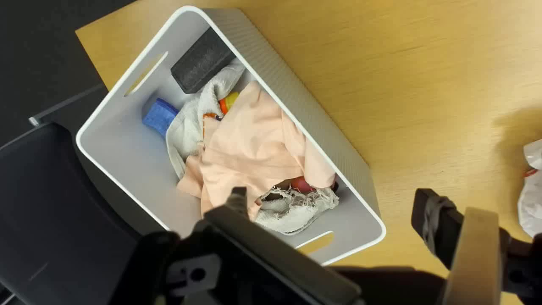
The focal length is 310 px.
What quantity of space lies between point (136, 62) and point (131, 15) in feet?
0.65

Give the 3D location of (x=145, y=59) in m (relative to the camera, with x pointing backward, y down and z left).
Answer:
(-0.383, -0.117, 0.156)

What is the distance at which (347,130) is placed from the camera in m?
0.53

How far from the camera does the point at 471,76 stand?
450 mm

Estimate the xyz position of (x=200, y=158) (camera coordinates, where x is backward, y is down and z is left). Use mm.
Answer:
(-512, 7, 119)

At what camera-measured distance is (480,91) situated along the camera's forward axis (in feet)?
1.50

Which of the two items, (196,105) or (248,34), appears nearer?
(248,34)

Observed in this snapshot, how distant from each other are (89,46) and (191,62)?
0.22 m

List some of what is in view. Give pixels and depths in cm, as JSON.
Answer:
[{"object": "dark block", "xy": [203, 61], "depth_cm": 48.8}]

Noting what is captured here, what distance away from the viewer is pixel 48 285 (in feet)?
2.33

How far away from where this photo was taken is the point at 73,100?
722 mm

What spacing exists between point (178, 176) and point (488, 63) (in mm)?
516

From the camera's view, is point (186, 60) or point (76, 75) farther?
point (76, 75)

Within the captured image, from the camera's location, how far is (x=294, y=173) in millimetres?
489

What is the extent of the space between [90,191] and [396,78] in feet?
2.58

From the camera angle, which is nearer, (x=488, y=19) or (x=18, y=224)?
(x=488, y=19)

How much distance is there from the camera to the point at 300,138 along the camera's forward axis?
0.45 metres

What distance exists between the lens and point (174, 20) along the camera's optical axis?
34.9cm
